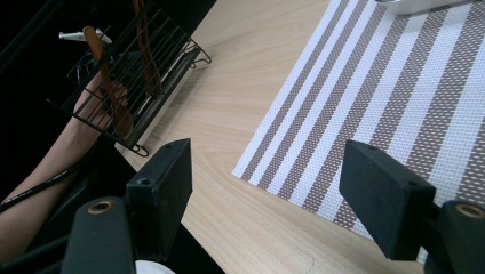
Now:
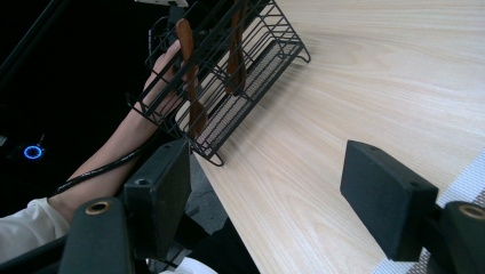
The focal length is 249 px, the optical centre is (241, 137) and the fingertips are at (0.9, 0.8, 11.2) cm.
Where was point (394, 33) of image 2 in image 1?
[258, 25]
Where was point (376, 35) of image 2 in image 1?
[249, 31]
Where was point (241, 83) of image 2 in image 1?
[156, 84]
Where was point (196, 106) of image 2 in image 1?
[119, 111]
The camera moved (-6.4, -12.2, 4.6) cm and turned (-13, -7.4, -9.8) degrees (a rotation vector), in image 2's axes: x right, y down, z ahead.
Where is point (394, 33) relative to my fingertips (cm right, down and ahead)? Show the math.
Match in image 1: (258, 25)
Lens distortion: small
Without the rotation = (258, 25) rotated by (13, 7.4, 9.8) degrees = (323, -47)
Shift in y = -47 - 33 = -80 px
Pixels from centre = -47 - 137 = -184 px
Depth = (focal length · move down - pixels from centre · move ahead) / shift = (249 · (-12.2) - (-184) · 4.6) / (-80) = (-3037.8 - (-846.4)) / (-80) = -2191.4 / (-80) = 27.4 cm
Right of the camera ≈ 17.0 cm
Down from the camera ≈ -11.6 cm
Offset = (right, down, depth) - fingertips = (17.0, -11.6, 27.4) - (0.9, 0.8, 11.2) = (16.1, -12.4, 16.2) cm
Is that point where the fingertips would close? no
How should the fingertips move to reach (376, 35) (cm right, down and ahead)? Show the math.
Match in image 1: (249, 31)
Lens distortion: small
Without the rotation = (249, 31) rotated by (13, 7.4, 9.8) degrees = (311, -40)
Shift in y = -40 - 35 = -75 px
Pixels from centre = -40 - 137 = -177 px
Depth = (focal length · move down - pixels from centre · move ahead) / shift = (249 · (-12.2) - (-177) · 4.6) / (-75) = (-3037.8 - (-814.2)) / (-75) = -2223.6 / (-75) = 29.6 cm
Right of the camera ≈ 16.2 cm
Down from the camera ≈ -12.3 cm
Offset = (right, down, depth) - fingertips = (16.2, -12.3, 29.6) - (0.9, 0.8, 11.2) = (15.3, -13.1, 18.4) cm
Is that point where the fingertips would close? no
